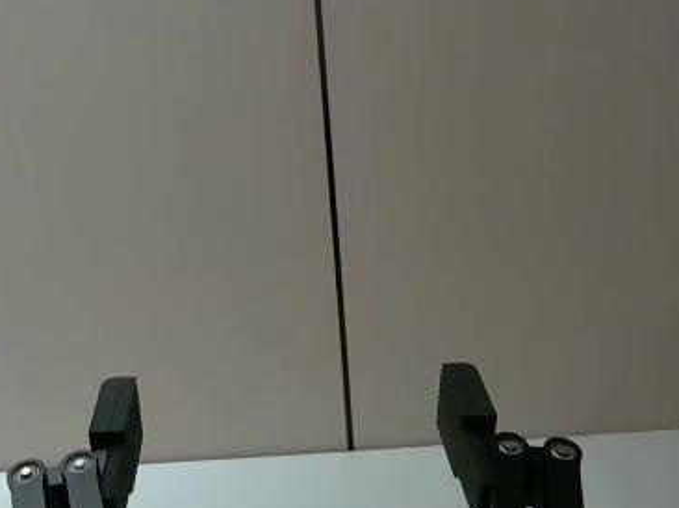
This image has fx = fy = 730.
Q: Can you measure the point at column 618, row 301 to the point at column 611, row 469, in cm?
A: 11 centimetres
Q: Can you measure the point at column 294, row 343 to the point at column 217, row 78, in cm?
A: 19 centimetres
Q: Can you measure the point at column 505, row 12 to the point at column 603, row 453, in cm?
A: 30 centimetres
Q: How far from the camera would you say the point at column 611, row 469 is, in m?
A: 0.50 metres
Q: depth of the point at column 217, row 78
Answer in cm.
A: 45 centimetres
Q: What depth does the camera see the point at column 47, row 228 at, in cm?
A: 47 centimetres
